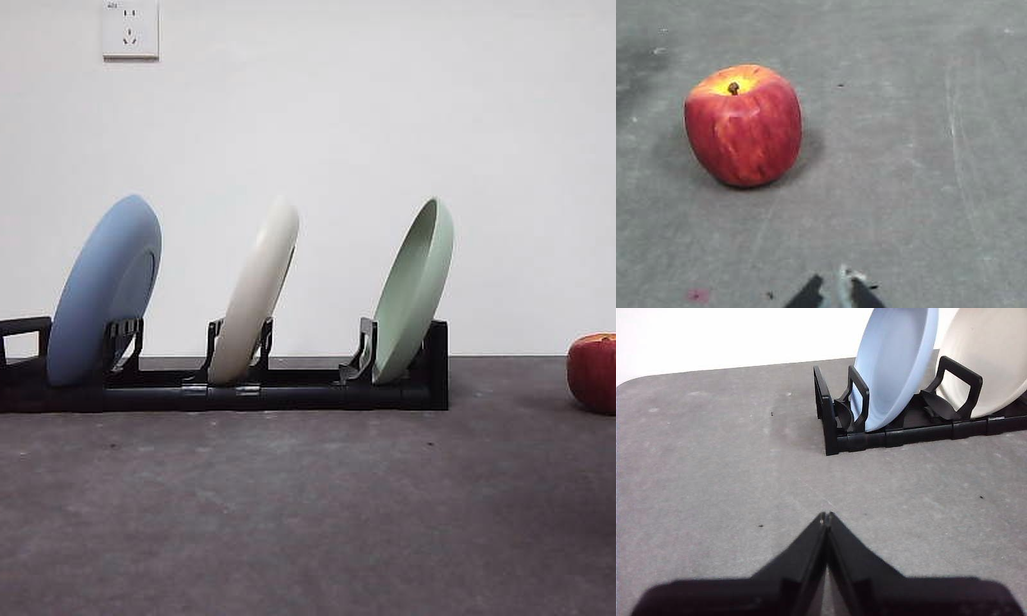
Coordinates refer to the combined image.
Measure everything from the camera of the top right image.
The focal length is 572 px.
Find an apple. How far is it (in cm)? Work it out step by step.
Position in the image: (743, 126)
Endpoints: (732, 66), (756, 186)
Size in pixels = sqrt((756 - 732)^2 + (186 - 66)^2) = 122 px
True size ≈ 7.7 cm
Distance from the camera = focal length * true size / size in pixels = 572 * 7.7 / 122 = 36.1 cm
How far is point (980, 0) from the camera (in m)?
0.696
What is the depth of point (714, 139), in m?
0.337
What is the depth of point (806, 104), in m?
0.469
